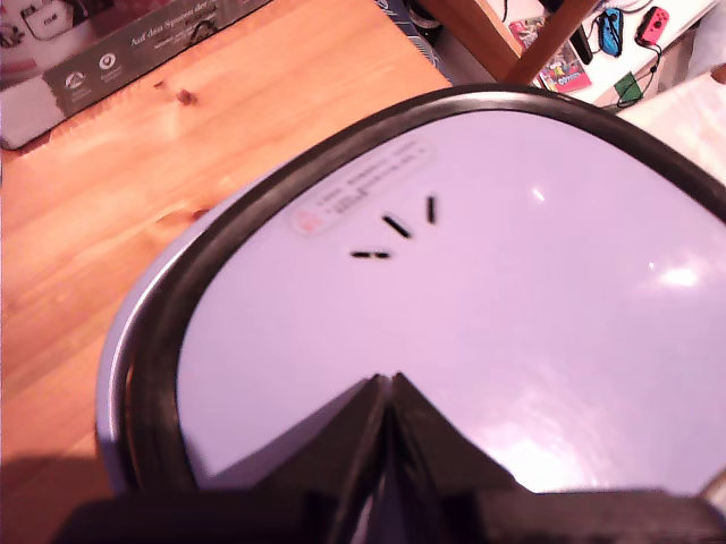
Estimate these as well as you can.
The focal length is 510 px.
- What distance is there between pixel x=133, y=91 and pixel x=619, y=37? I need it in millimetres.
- ~1225 mm
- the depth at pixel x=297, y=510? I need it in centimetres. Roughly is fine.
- ~6 cm
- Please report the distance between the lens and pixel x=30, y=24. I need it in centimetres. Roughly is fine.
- ~31 cm
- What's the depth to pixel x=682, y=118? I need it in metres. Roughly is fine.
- ~1.18 m
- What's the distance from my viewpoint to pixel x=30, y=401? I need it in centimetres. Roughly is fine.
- ~33 cm
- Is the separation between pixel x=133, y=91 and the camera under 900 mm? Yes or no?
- Yes
